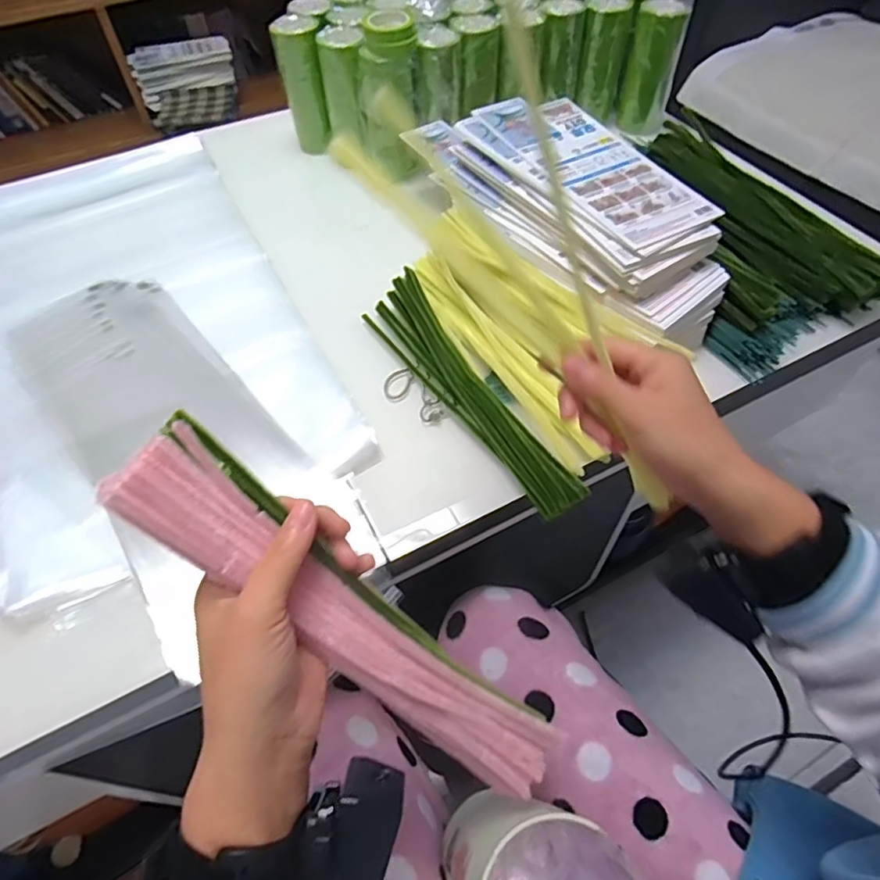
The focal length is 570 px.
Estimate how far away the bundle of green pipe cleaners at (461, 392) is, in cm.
52.2
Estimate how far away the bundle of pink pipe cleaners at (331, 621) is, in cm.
30.0
